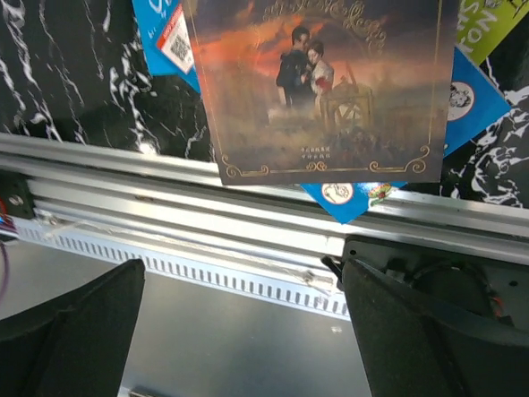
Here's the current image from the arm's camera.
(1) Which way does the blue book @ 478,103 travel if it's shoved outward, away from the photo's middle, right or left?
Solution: right
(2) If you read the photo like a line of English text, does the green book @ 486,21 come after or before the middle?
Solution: after
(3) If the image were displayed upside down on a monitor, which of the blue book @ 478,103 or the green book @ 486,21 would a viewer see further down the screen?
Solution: the green book
